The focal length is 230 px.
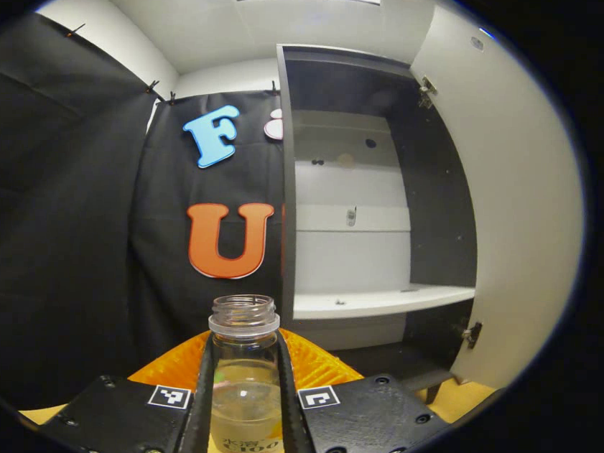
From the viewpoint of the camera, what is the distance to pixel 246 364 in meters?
0.092

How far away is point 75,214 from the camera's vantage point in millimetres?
446

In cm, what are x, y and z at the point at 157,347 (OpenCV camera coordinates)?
(-51.0, 52.5, 62.2)

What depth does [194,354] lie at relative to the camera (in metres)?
0.092

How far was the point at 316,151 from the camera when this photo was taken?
0.598m

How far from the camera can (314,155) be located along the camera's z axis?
23.42 inches

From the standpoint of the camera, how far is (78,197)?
1.501 feet

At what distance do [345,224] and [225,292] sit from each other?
1.483 ft

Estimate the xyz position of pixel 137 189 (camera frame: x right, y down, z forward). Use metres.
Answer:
(-0.607, -0.166, 0.690)

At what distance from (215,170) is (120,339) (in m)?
0.815

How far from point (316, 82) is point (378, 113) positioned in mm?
249

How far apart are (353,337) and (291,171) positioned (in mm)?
505

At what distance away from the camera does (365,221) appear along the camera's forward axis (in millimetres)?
575

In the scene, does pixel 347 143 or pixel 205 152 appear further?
pixel 205 152

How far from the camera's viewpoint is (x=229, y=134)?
0.820 m

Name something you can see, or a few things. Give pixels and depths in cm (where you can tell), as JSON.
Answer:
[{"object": "open cabinet", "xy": [354, 204], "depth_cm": 58.0}, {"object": "clear glass bottle", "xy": [244, 376]}]

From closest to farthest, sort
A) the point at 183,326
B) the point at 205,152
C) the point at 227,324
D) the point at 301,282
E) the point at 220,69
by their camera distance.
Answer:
the point at 227,324
the point at 301,282
the point at 183,326
the point at 205,152
the point at 220,69

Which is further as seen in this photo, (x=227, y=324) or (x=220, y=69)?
(x=220, y=69)
